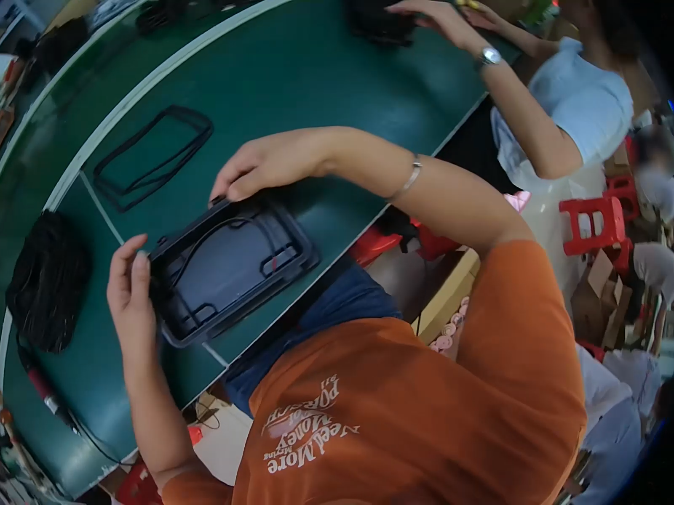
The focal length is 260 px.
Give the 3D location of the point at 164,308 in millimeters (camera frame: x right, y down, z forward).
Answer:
(-188, 63, 235)

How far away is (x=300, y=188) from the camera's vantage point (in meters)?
0.296

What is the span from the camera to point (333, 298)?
0.472 meters

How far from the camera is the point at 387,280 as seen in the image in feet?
3.511

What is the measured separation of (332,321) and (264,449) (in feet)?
0.908

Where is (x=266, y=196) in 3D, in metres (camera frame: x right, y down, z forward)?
(-0.073, -0.060, 0.259)

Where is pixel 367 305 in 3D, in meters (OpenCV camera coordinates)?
(0.059, 0.101, 0.484)

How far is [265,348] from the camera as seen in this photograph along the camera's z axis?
0.460 meters

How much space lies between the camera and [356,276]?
1.686 feet

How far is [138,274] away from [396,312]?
46.0cm

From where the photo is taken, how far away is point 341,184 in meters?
0.310

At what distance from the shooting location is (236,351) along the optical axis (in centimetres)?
28.5

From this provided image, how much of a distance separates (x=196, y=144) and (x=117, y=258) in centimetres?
17.8

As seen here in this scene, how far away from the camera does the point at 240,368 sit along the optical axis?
450mm

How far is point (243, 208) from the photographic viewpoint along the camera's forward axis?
10.49 inches
